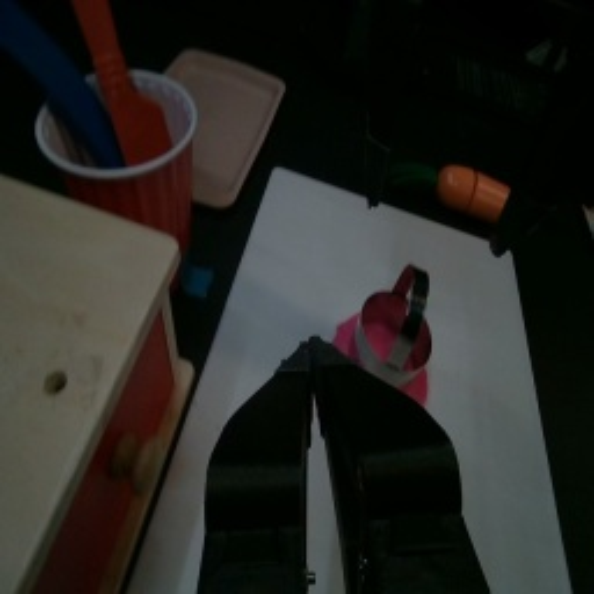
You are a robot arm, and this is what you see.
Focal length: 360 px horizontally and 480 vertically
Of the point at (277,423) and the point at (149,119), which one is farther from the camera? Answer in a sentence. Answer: Checking the point at (149,119) against the point at (277,423), the farther from the camera turns out to be the point at (149,119).
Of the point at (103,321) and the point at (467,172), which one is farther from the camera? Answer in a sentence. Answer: Checking the point at (467,172) against the point at (103,321), the farther from the camera turns out to be the point at (467,172).
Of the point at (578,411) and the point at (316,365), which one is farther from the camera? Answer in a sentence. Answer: Checking the point at (316,365) against the point at (578,411), the farther from the camera turns out to be the point at (578,411).
